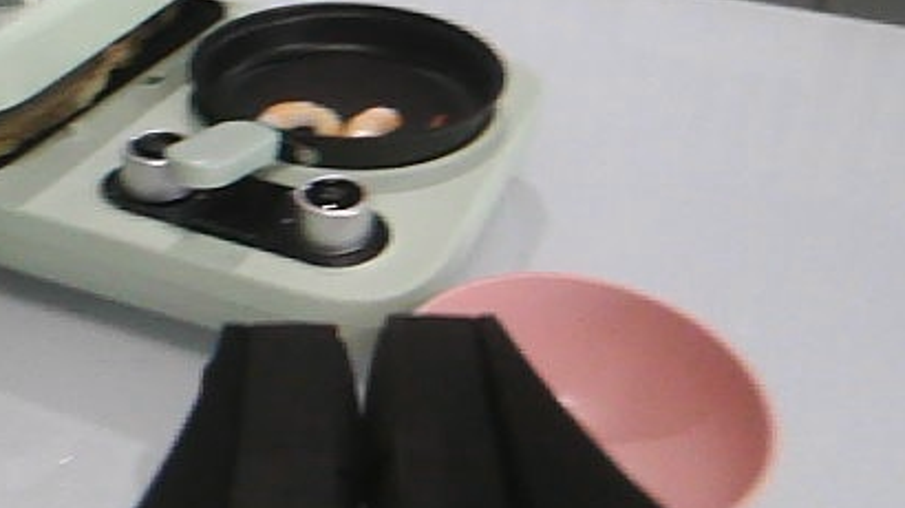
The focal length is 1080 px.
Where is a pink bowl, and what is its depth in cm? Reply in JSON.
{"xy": [658, 389], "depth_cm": 42.4}
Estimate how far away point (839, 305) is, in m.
0.526
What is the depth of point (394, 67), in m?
0.608
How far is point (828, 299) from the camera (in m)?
0.531
